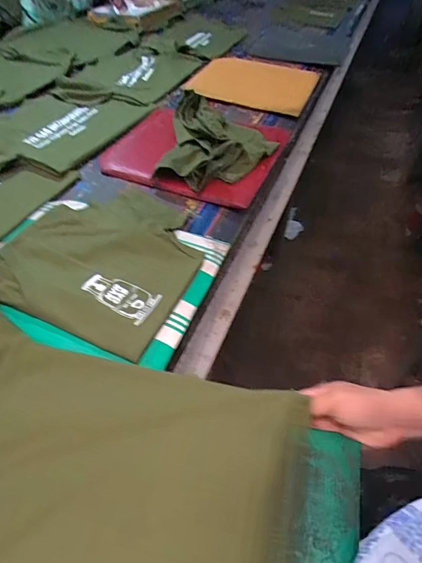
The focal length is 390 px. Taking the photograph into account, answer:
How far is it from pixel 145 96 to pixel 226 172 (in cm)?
82.0

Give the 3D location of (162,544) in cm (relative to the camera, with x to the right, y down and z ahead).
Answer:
(-5.1, 27.4, 41.0)

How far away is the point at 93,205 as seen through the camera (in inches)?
32.70

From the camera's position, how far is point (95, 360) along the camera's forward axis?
0.559m

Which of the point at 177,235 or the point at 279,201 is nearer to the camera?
the point at 177,235

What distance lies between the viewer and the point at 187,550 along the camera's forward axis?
0.406 metres

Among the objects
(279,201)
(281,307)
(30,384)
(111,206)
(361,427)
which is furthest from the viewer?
(281,307)

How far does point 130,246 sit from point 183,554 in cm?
48.9

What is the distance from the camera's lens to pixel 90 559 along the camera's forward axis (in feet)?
1.308

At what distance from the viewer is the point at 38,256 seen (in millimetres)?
725

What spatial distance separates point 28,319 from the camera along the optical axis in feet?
2.057

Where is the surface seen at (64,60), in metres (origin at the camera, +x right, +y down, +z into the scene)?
(-0.542, -0.816, 1.453)

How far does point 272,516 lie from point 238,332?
1.471 meters

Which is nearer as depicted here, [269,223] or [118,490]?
[118,490]

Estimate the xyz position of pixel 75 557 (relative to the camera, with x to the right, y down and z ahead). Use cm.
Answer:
(-13.8, 27.9, 39.9)

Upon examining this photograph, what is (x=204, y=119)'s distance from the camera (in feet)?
3.490

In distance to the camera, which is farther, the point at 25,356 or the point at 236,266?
the point at 236,266

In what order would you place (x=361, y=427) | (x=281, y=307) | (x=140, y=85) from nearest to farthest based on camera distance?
(x=361, y=427) < (x=140, y=85) < (x=281, y=307)

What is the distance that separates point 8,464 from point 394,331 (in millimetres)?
1639

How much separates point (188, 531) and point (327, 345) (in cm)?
149.9

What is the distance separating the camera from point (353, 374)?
5.946 feet

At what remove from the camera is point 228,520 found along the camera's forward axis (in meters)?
0.423

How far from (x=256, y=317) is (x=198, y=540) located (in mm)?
1381
